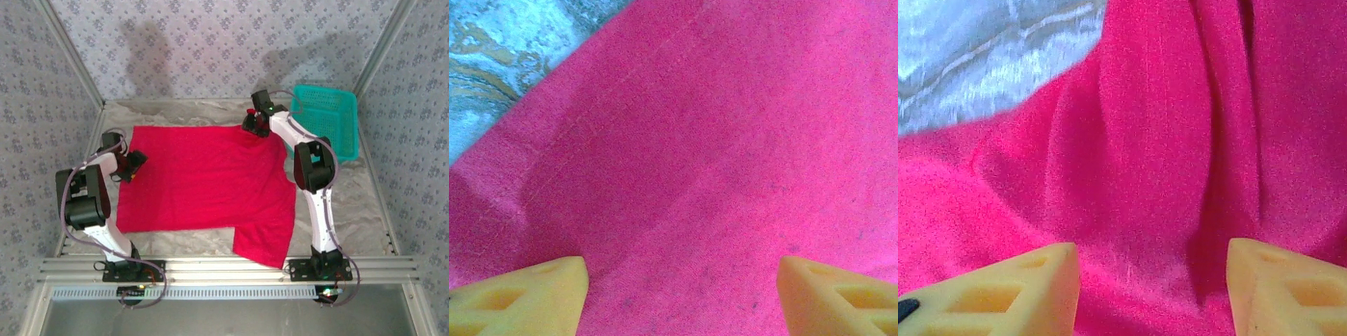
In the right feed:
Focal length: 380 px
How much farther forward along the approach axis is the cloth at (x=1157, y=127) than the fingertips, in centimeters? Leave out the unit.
4.7

